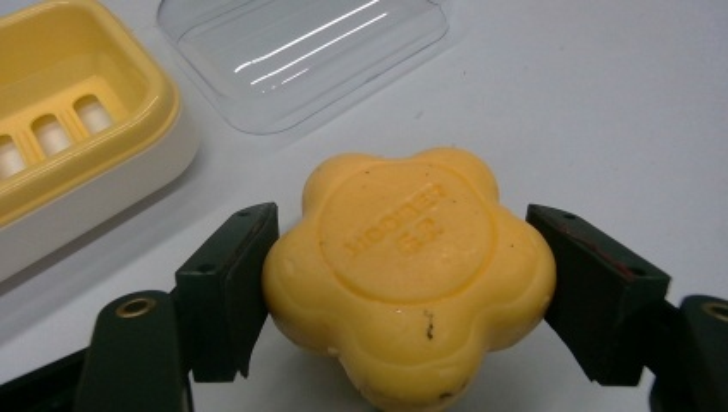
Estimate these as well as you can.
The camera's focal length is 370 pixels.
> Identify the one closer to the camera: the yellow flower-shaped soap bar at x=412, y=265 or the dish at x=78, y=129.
The yellow flower-shaped soap bar
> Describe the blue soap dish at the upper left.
The dish at the upper left is not blue but yellow, with a white outer base and slots in its bottom.
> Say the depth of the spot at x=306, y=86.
175 mm
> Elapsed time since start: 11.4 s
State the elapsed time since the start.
11.4 s
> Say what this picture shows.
A gripper with dark jaws is holding a yellow flower-shaped object over a white surface, with a yellow and white slotted dish and a clear plastic lid or tray nearby.
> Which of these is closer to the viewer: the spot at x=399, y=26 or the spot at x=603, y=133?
The spot at x=603, y=133
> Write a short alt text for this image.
Dark gripper jaws on either side of a yellow flower-shaped bar near a slotted dish and a clear plastic piece.
